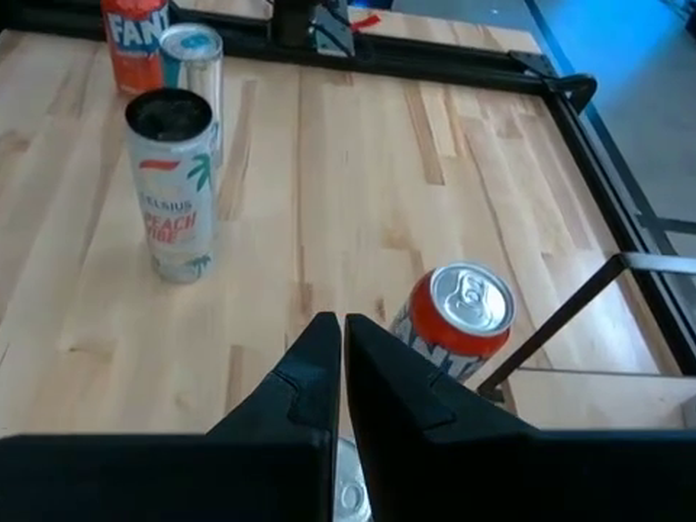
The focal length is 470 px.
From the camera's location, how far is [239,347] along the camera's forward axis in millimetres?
372

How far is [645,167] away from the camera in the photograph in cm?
217.4

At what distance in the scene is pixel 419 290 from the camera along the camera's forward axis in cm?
30.2

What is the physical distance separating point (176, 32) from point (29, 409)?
314 millimetres

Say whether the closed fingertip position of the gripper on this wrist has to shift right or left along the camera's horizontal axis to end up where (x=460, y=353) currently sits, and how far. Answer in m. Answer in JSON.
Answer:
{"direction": "right", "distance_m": 0.065}

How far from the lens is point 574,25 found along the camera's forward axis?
296.0 centimetres

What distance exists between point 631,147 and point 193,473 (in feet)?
8.601

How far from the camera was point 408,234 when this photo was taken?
0.483 meters

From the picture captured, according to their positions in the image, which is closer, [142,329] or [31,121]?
[142,329]

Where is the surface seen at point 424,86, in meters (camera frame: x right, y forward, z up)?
(0.103, 0.656, 0.240)

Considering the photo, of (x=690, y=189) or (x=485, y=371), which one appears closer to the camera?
(x=485, y=371)

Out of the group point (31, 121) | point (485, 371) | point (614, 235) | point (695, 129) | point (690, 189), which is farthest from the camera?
point (695, 129)

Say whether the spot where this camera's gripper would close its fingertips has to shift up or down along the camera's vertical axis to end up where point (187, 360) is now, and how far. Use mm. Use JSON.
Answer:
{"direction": "down", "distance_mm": 59}

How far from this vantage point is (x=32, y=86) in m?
0.500

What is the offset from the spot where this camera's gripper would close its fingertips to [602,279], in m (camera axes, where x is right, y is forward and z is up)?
(0.137, 0.160, 0.008)

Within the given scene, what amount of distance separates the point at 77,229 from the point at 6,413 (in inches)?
6.54

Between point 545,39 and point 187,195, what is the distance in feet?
9.837

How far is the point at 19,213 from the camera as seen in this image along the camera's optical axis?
399mm

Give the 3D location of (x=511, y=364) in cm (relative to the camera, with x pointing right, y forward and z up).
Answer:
(11.6, 35.1, -7.4)

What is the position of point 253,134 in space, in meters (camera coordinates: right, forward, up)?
(-0.108, 0.526, 0.144)

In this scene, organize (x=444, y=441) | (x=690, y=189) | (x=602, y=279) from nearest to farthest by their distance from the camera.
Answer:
(x=444, y=441) < (x=602, y=279) < (x=690, y=189)

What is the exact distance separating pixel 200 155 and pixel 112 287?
0.158m

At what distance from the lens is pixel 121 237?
0.408 m

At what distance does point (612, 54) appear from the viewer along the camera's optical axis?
110.79 inches

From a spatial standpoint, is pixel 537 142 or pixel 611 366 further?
pixel 537 142

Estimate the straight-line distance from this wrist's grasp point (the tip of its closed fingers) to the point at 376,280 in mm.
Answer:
332

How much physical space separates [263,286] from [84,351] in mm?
150
